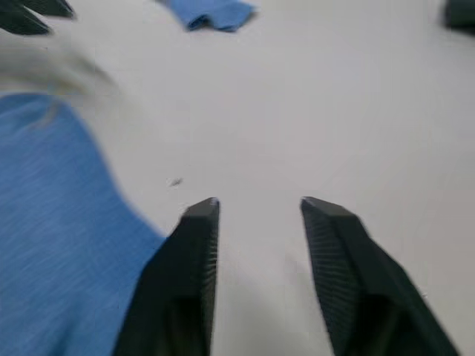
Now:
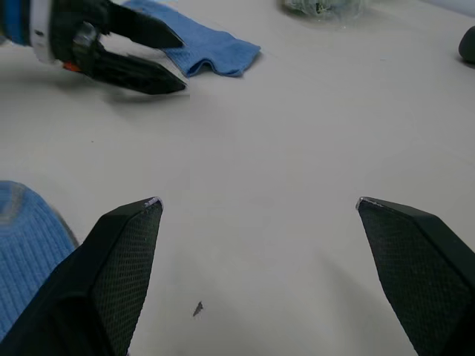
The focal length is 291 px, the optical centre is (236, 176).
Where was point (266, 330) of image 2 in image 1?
[223, 196]
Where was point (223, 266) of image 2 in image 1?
[198, 160]
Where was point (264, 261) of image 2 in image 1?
[229, 159]
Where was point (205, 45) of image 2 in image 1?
[206, 4]
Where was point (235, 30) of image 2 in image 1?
out of view
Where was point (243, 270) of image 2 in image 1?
[213, 163]
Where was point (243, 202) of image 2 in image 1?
[220, 122]
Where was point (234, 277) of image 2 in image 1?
[206, 167]
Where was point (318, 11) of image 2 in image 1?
out of view
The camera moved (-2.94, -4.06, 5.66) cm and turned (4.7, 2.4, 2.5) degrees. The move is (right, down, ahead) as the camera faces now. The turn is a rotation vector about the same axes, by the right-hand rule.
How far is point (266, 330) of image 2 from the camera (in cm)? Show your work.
Same point in image 1: (223, 196)
Lens distortion: small
Corrected for the turn = (223, 196) rotated by (-4.7, -2.4, -2.5) degrees = (212, 221)
Disparity in y = 221 - 330 = -109 px
Pixels from centre = 221 - 176 = 45 px
Depth = (focal length * move down - pixels from centre * move ahead) / disparity = (291 * (-4.06) - 45 * 5.66) / (-109) = (-1181.46 - 254.7) / (-109) = -1436.16 / (-109) = 13.2 cm
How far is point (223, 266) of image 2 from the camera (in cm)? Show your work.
Same point in image 1: (198, 160)
Lens distortion: small
Corrected for the turn = (198, 160) rotated by (-4.7, -2.4, -2.5) degrees = (185, 186)
Disparity in y = 186 - 266 = -80 px
Pixels from centre = 186 - 176 = 10 px
Depth = (focal length * move down - pixels from centre * move ahead) / disparity = (291 * (-4.06) - 10 * 5.66) / (-80) = (-1181.46 - 56.6) / (-80) = -1238.06 / (-80) = 15.5 cm
